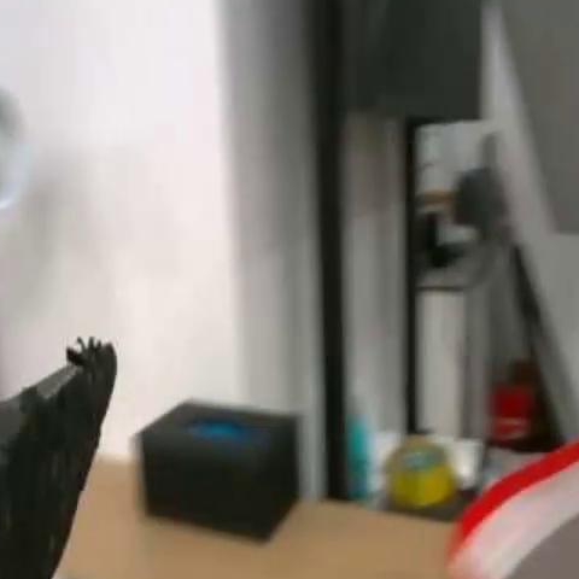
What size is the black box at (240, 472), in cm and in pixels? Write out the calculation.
True span ≈ 21.5 cm
Edges: (140, 459), (298, 480)
Span in pixels = √((298 − 140)² + (480 − 459)²) = 159 px
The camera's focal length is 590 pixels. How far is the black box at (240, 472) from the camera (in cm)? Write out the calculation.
Distance from the camera = focal length × true span / span in pixels = 590 × 21.5 / 159 = 79.8 cm
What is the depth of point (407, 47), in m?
1.060
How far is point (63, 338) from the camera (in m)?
0.998
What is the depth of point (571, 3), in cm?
137.5
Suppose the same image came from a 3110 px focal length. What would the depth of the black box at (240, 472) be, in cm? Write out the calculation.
Distance from the camera = focal length × true span / span in pixels = 3110 × 21.5 / 159 = 420.5 cm
